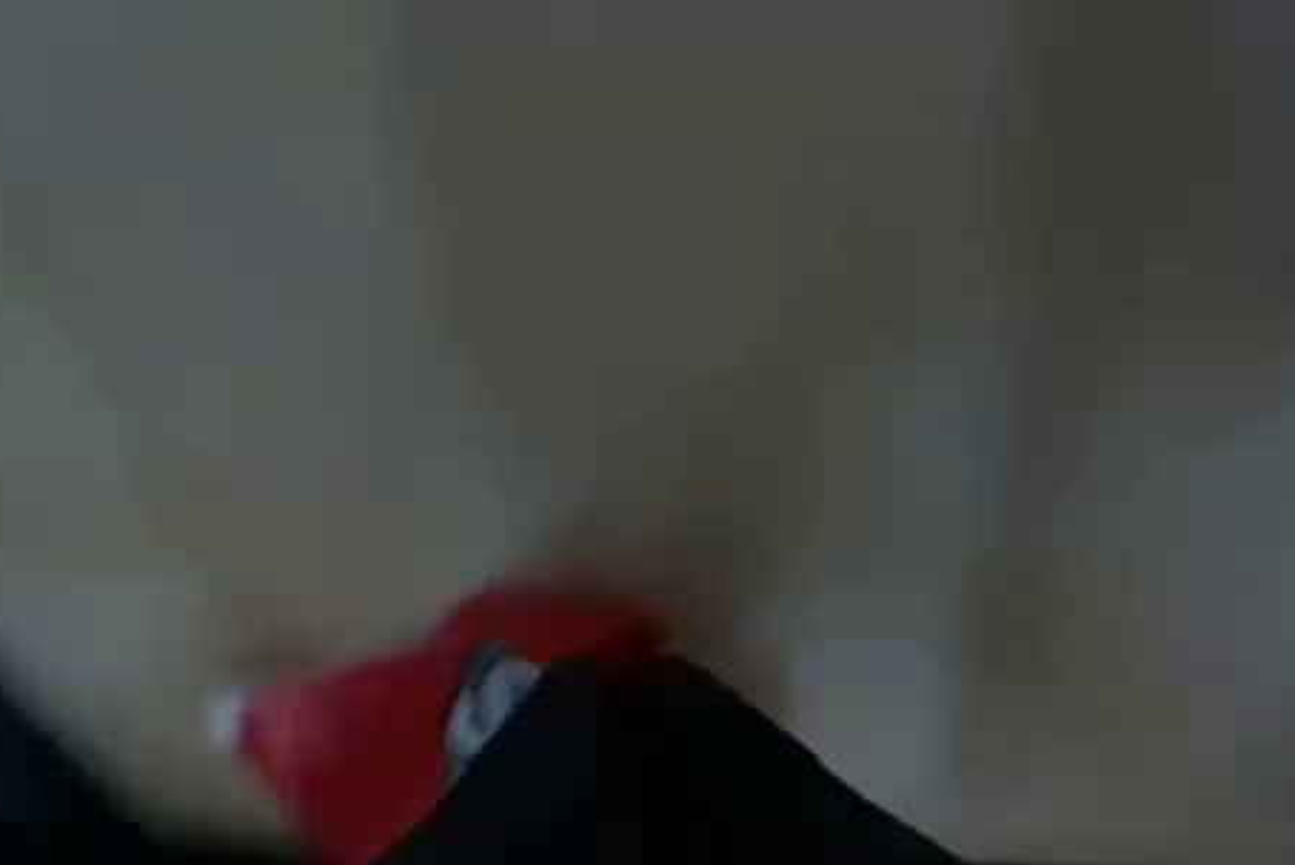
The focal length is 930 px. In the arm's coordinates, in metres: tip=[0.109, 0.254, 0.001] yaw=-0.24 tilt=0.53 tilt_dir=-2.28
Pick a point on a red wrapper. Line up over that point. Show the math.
Red wrapper: at (406, 726)
Spot straight below the gripper: (606, 673)
Gap right in the image ≈ -0.024 m
Gap up in the image ≈ -0.012 m
Image right, in the arm's axes = (cos(yaw), sin(yaw)) = (cos(-0.24), sin(-0.24)) = (0.971, -0.238)
Image up, in the arm's axes = (-sin(yaw), cos(yaw)) = (0.238, 0.971)
Move = gap right × image right + gap up × image up = -0.024 × (0.971, -0.238) + (-0.012) × (0.238, 0.971) = (-0.026, -0.006) m
New position = tip + move = (0.109, 0.254) + (-0.026, -0.006) = (0.083, 0.248) m
Length of the move = √((-0.026)² + (-0.006)²) = 0.027 m
Lined up already (within 0.02 m)? 0.027 ≥ 0.02, so no
